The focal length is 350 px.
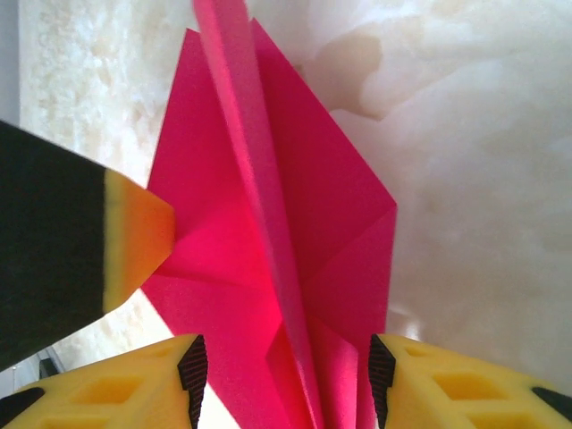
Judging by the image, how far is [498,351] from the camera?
0.282ft

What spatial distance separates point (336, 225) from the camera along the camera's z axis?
0.109m

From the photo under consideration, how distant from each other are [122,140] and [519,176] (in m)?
0.230

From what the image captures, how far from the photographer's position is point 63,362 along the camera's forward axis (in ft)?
1.215

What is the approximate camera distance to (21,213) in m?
0.070

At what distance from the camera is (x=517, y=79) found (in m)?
0.081

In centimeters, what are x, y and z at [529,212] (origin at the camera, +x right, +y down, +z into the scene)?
(5.6, -0.1, 8.0)

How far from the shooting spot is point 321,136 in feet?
0.366

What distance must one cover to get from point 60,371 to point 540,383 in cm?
44.7

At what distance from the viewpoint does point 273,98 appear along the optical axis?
11.7 centimetres

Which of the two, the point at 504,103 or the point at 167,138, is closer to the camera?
the point at 504,103

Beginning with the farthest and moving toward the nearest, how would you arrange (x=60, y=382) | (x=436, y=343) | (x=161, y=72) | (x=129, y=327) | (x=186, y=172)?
(x=129, y=327) → (x=161, y=72) → (x=186, y=172) → (x=436, y=343) → (x=60, y=382)

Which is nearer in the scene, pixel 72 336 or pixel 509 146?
pixel 509 146

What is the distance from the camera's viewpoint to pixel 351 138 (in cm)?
11.2

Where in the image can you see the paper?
(268, 224)

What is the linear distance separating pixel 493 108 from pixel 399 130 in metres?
0.025

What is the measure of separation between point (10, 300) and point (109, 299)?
2.0 cm

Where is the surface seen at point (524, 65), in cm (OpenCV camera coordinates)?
(5.4, -3.5, 8.0)
